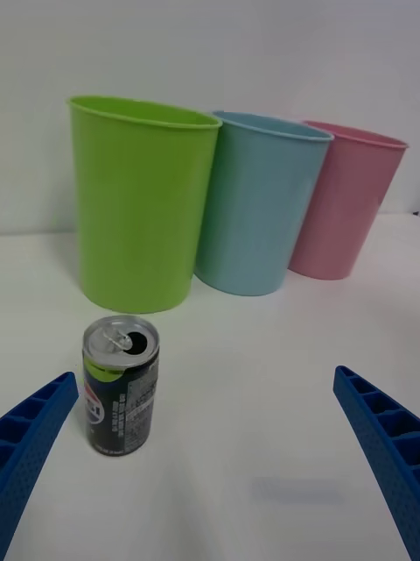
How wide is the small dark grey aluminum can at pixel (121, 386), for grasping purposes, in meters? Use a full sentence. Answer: The width of the small dark grey aluminum can at pixel (121, 386) is 0.050 m.
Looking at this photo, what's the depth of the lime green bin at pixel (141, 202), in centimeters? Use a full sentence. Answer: Seen from the camera, the lime green bin at pixel (141, 202) lies at a depth of 34.3 cm.
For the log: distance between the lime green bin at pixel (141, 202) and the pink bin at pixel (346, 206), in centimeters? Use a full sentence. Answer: In the real scene, the lime green bin at pixel (141, 202) and the pink bin at pixel (346, 206) are separated by 31.7 cm, point to point.
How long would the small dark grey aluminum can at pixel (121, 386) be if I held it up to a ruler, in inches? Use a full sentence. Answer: The longest measurement of the small dark grey aluminum can at pixel (121, 386) is around 4.3 in.
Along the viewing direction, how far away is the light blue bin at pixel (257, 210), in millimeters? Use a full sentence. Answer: In this image, the depth of the light blue bin at pixel (257, 210) is roughly 421 mm.
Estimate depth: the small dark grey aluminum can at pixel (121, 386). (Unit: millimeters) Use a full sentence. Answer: The small dark grey aluminum can at pixel (121, 386) lies at roughly 226 mm from the camera.
